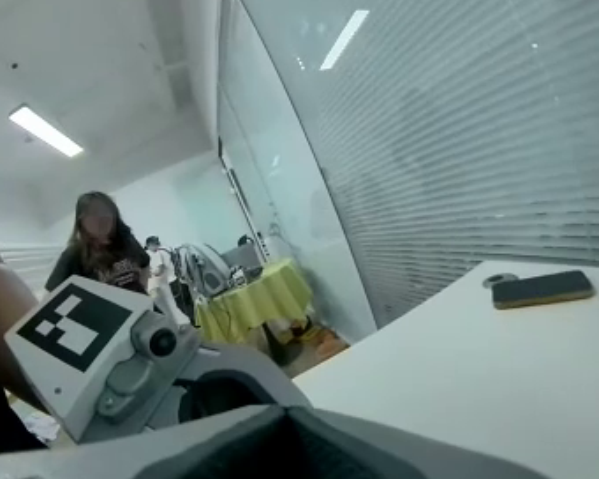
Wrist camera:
- farther of the surface at [279, 375] and the surface at [150, 347]: The surface at [279, 375].
- direct distance the surface at [420, 423]–the surface at [106, 113]: 483.0 centimeters.
- the surface at [192, 231] camera range: 407.1 centimeters.
- the surface at [381, 161] depth: 84.0 centimeters.
- the surface at [106, 113] depth from viewpoint: 333.3 centimeters.
- shallower of the surface at [293, 110] and the surface at [420, 423]: The surface at [420, 423].
- the surface at [293, 110]–the surface at [150, 347] distance: 131.8 centimeters.
